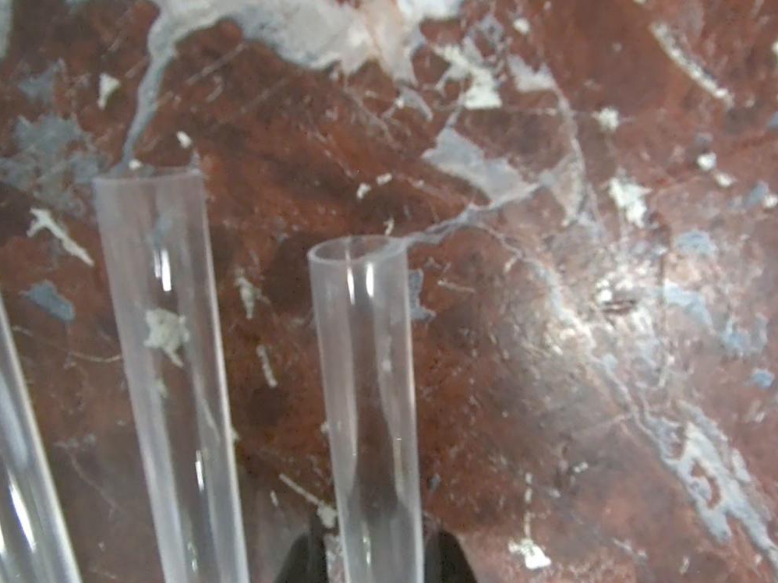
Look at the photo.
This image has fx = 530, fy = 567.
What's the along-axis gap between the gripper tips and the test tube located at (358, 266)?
1.7 centimeters

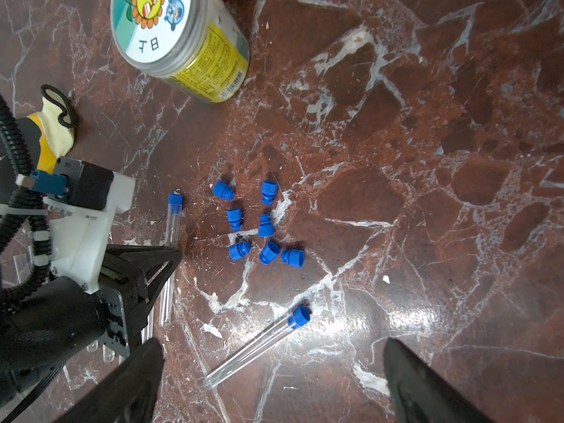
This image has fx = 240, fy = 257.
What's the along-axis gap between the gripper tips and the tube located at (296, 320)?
10.2 centimeters

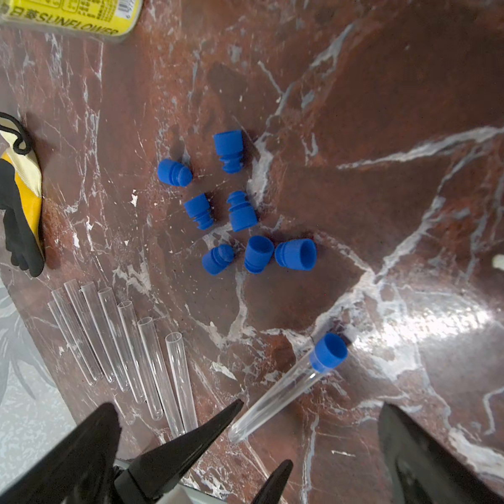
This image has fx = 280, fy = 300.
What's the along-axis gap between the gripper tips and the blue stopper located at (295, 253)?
6.8 centimeters

